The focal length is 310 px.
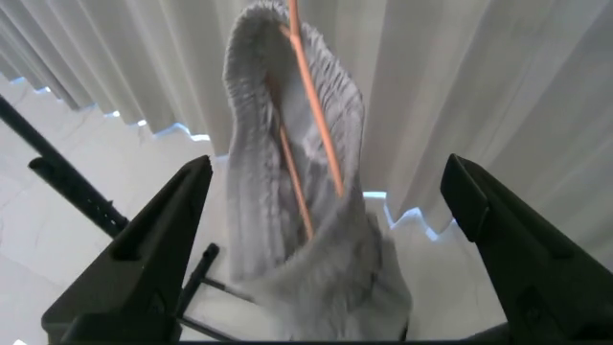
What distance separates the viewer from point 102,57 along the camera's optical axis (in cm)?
125.0

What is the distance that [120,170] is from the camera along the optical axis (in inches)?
55.23

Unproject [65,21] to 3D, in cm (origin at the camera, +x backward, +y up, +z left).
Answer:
(-115.2, 56.1, 90.0)

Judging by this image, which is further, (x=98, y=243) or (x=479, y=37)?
(x=98, y=243)

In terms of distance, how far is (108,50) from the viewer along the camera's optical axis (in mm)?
1175

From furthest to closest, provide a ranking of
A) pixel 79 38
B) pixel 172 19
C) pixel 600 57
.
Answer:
pixel 79 38
pixel 172 19
pixel 600 57

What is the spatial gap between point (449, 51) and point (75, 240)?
4.748ft

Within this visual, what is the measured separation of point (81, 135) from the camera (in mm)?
1529

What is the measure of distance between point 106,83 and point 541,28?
1.563 metres

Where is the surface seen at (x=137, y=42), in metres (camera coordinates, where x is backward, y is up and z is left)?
(-1.154, 0.480, 0.625)

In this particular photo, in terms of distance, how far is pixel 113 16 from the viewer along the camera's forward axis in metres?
1.079

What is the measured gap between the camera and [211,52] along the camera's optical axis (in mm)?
1047

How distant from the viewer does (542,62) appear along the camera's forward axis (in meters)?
0.666

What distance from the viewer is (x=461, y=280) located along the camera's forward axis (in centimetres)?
109.7

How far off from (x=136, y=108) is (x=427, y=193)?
4.410ft

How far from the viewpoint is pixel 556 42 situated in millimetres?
630

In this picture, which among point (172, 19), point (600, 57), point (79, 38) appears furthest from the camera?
point (79, 38)

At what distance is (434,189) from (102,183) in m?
1.385

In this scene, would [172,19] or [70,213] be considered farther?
[70,213]

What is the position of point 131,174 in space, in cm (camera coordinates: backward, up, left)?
(-138.8, -2.3, 77.6)

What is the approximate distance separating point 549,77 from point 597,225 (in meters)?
0.548

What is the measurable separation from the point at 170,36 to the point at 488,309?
1.436 m
